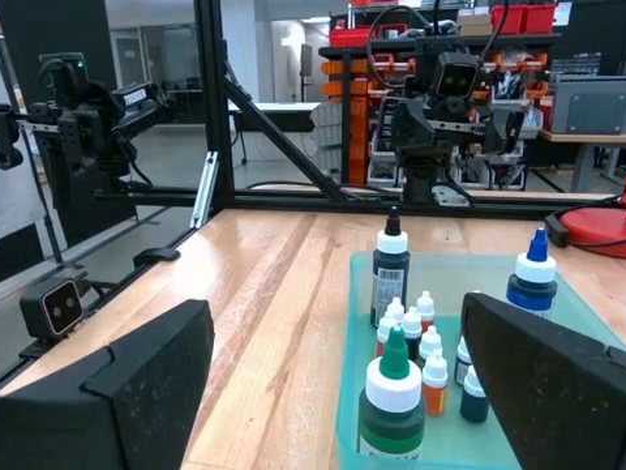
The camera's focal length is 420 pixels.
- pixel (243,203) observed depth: 79.6cm
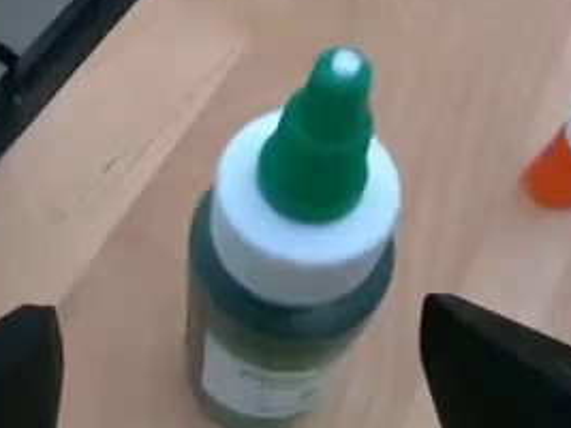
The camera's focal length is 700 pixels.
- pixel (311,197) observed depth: 9.2cm
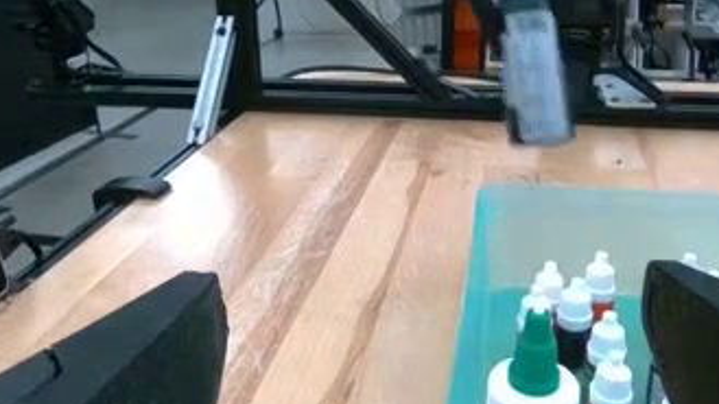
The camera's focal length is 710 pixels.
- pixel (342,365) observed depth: 37.8cm
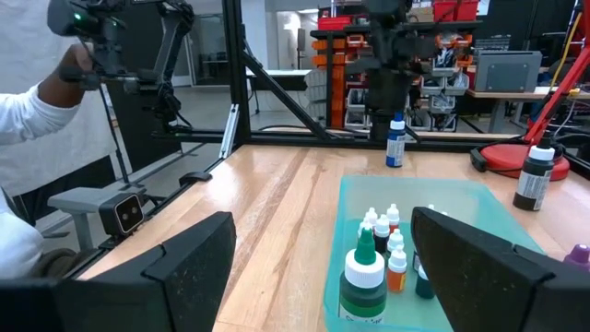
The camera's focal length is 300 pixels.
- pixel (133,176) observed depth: 260.9cm
